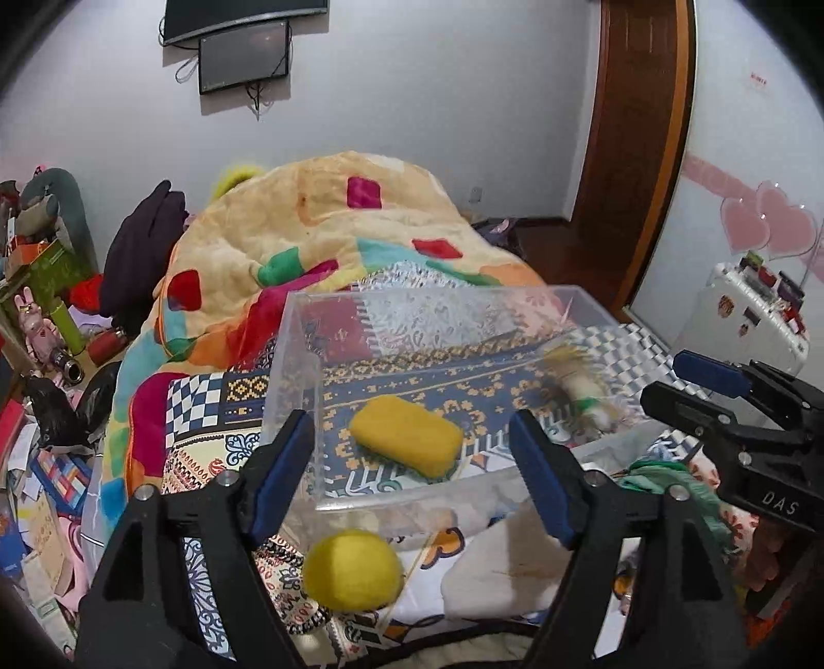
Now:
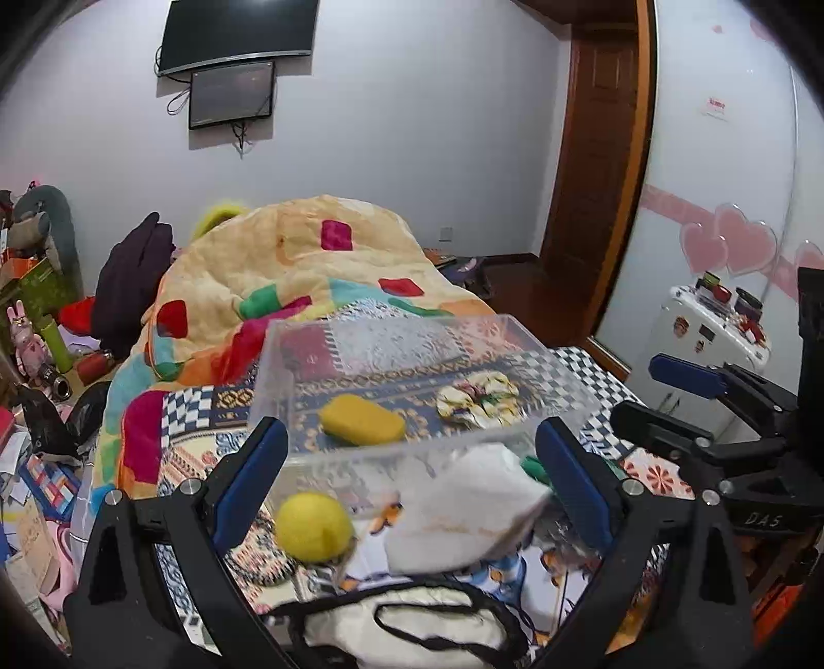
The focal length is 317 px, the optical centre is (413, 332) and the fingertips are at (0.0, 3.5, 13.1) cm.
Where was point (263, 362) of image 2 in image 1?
[282, 341]
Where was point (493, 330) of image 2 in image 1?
[541, 299]
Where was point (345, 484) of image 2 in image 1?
[388, 504]
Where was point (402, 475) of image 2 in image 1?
[457, 488]
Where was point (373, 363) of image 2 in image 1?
[415, 340]
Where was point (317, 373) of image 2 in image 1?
[348, 354]
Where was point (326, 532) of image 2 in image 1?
[367, 576]
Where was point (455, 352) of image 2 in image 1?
[508, 326]
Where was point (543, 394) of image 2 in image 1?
[607, 381]
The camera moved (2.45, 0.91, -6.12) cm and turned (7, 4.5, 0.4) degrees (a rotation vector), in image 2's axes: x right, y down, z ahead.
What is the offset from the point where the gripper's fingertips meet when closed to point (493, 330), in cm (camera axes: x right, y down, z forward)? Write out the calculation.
Match in image 1: (541, 299)
Lens distortion: too large to triangulate
Depth ~ 35.4 cm
Right of the camera ~ 9.2 cm
Down from the camera ~ -0.2 cm
Offset = (right, down, depth) - fingertips = (9.2, -0.2, 35.4) - (0.0, 3.5, 13.1) = (9.2, -3.7, 22.3) cm
Between the fingers? no
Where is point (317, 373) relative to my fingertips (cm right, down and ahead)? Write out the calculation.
Match in image 1: (348, 354)
Lens distortion: too large to triangulate
Depth ~ 32.2 cm
Right of the camera ~ -10.1 cm
Down from the camera ~ 4.4 cm
Offset = (right, down, depth) - fingertips = (-10.1, 4.4, 32.2) - (0.0, 3.5, 13.1) = (-10.1, 0.9, 19.1) cm
Between the fingers? no
